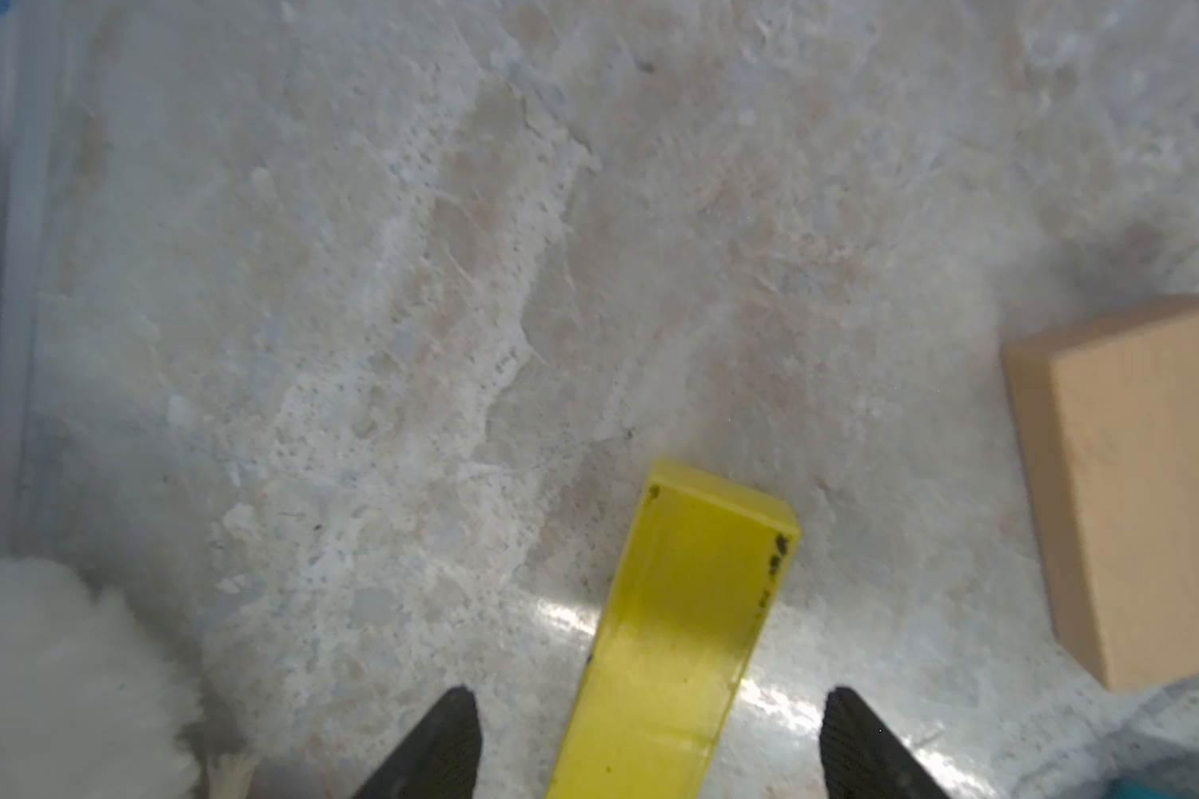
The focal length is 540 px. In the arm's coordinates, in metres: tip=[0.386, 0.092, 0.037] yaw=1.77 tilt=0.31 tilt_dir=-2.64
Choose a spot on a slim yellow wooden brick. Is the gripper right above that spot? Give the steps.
Slim yellow wooden brick: pixel (677, 622)
Spot straight below the gripper: (657, 683)
Offset right in the picture ≈ 0.004 m
Offset up in the picture ≈ 0.013 m
Picture right, in the arm's axes = (cos(yaw), sin(yaw)) = (cos(1.77), sin(1.77)) = (-0.198, 0.980)
Picture up, in the arm's axes = (-sin(yaw), cos(yaw)) = (-0.980, -0.198)
Move = offset right × picture right + offset up × picture up = 0.004 × (-0.198, 0.980) + 0.013 × (-0.980, -0.198) = (-0.014, 0.001) m
Target = tip + move = (0.386, 0.092) + (-0.014, 0.001) = (0.372, 0.093) m
Distance to move = √((-0.014)² + 0.001²) = 0.014 m
Lined up (within 0.02 m)? 0.014 < 0.02, so yes
